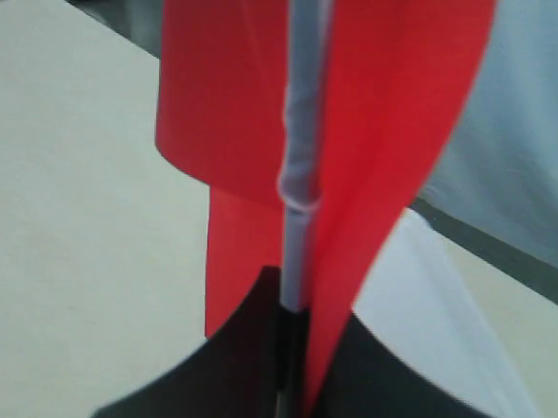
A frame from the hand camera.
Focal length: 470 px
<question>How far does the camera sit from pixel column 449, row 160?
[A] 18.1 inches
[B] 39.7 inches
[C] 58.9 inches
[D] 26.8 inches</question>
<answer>B</answer>
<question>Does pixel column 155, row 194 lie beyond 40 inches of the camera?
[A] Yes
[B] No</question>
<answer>B</answer>
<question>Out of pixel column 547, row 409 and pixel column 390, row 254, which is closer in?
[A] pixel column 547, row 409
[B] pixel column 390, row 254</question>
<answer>A</answer>
